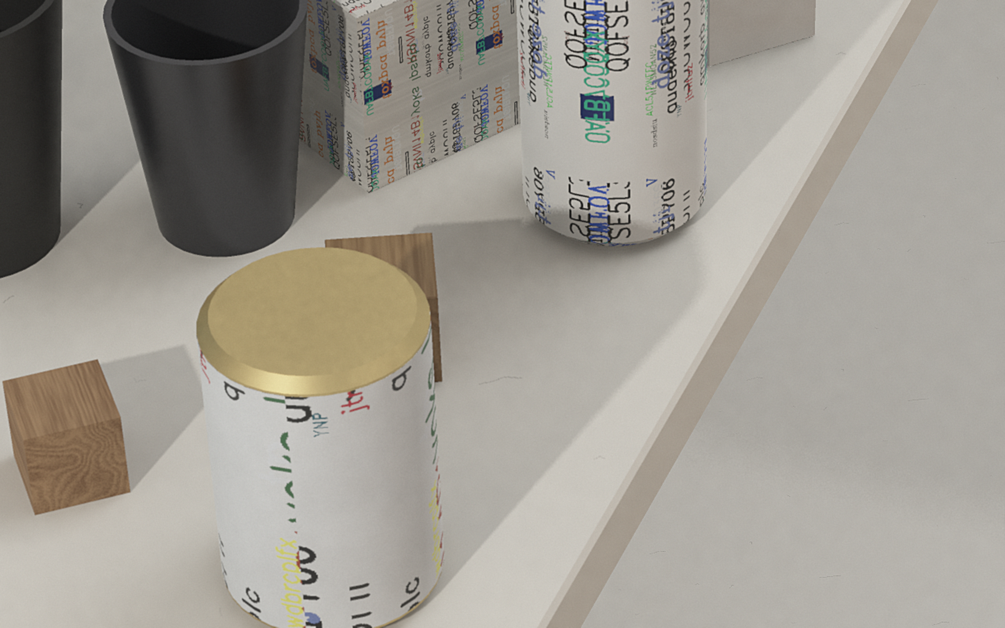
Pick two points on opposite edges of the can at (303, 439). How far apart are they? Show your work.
Real size ≈ 7.3 cm
Edge pixels: (208, 445), (437, 432)
Apparent size = √((437 − 208)² + (445 − 432)²) = 229 px
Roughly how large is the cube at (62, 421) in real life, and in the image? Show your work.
Real size ≈ 4.7 cm
Edge pixels: (51, 370), (82, 503)
Apparent size = √((82 − 51)² + (503 − 370)²) = 137 px
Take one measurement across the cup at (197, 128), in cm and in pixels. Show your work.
Real size ≈ 6.1 cm
Edge pixels: (132, 128), (299, 128)
Apparent size = 299 − 132 = 167 px
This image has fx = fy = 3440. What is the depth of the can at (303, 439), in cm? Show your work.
Distance from the camera = focal length × real size / apparent size = 3440 × 7.3 / 229 = 109.7 cm
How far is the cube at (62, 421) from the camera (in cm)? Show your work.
Distance from the camera = focal length × real size / apparent size = 3440 × 4.7 / 137 = 118.0 cm
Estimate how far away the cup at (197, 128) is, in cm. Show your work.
Distance from the camera = focal length × real size / apparent size = 3440 × 6.1 / 167 = 125.7 cm
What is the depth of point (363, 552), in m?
1.099
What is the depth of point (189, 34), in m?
1.294
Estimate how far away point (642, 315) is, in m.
1.253
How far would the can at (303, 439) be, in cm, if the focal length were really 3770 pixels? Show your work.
Distance from the camera = focal length × real size / apparent size = 3770 × 7.3 / 229 = 120.2 cm
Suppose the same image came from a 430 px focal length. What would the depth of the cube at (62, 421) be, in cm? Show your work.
Distance from the camera = focal length × real size / apparent size = 430 × 4.7 / 137 = 14.8 cm
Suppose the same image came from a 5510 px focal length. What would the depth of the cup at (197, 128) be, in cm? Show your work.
Distance from the camera = focal length × real size / apparent size = 5510 × 6.1 / 167 = 201.3 cm
